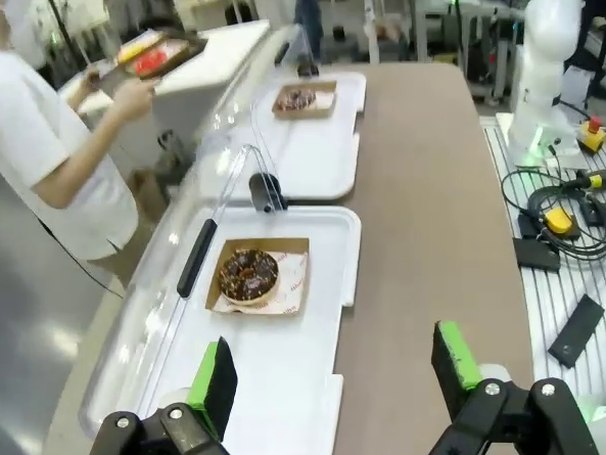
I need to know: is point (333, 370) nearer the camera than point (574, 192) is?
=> Yes.
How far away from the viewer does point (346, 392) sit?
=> Around 43.4 centimeters.
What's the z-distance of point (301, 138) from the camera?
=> Around 77.6 centimeters.
